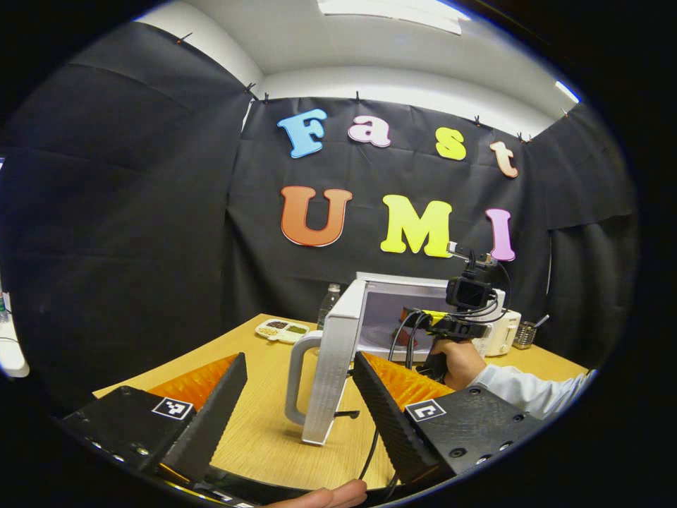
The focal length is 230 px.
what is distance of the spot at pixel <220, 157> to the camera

79.8 cm

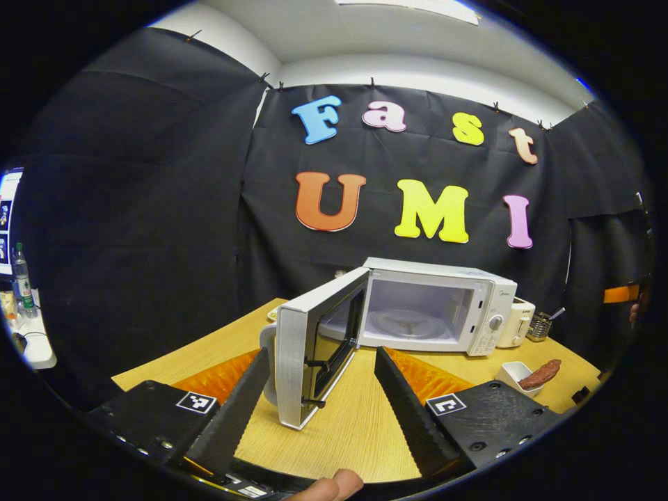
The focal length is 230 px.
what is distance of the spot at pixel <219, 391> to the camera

7.7 cm

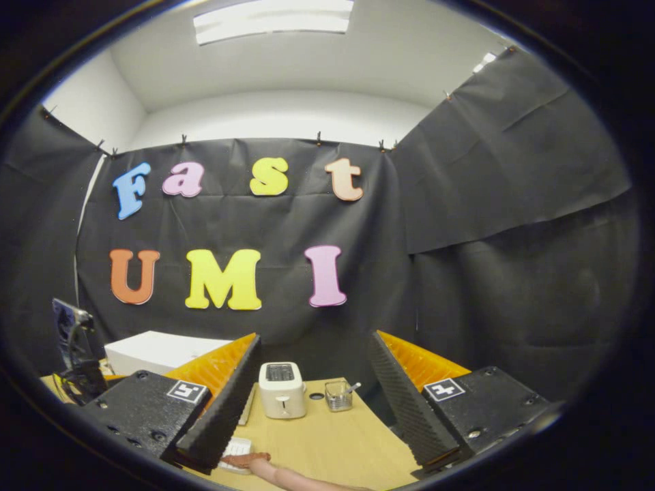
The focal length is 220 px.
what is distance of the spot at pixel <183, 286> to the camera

83.3 cm

